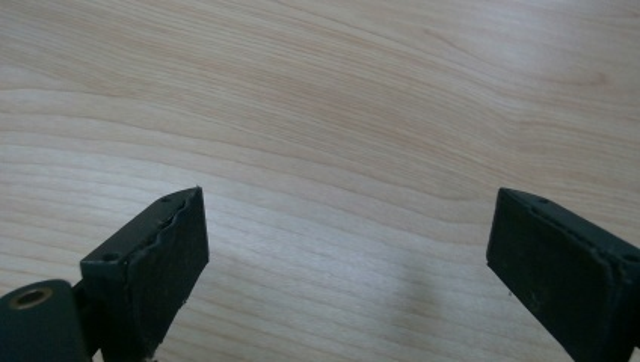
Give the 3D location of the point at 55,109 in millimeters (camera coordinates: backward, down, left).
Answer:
(-145, -32, 118)

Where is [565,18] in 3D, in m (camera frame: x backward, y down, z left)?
(-0.195, -0.097, -0.147)

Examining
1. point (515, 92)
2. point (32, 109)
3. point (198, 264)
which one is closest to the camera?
point (198, 264)

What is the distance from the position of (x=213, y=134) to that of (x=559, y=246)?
0.128 m

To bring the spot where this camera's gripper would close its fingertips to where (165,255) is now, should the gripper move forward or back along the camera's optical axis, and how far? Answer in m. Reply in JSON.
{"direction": "back", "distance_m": 0.042}

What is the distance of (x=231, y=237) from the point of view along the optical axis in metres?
0.126

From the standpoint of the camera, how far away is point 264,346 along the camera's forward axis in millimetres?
111

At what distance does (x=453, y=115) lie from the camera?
158 mm

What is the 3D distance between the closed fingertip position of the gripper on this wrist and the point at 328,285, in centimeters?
3.4

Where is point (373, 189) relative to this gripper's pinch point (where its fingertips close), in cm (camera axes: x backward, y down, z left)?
(-2.6, -0.3, -1.4)

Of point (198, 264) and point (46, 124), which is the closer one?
point (198, 264)

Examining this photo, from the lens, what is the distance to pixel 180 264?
0.251 ft

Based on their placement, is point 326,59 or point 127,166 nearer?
point 127,166

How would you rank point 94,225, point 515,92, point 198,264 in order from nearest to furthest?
point 198,264
point 94,225
point 515,92

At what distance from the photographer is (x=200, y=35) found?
169 millimetres

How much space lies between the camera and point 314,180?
13.9 cm

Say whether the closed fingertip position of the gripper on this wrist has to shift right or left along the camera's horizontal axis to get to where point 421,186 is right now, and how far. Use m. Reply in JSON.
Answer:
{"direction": "right", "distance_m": 0.035}

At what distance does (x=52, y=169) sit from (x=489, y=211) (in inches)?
7.19

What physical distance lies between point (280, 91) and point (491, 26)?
0.130 metres

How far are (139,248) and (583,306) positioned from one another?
0.283ft

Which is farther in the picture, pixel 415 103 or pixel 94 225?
pixel 415 103

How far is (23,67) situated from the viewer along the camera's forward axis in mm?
154

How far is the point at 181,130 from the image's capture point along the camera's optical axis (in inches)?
5.68

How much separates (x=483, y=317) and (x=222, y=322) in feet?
0.311

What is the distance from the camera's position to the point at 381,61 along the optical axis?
0.556ft

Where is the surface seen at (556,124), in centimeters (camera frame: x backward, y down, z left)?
(-16.1, -2.8, -11.7)

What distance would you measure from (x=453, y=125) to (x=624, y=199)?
0.081 metres
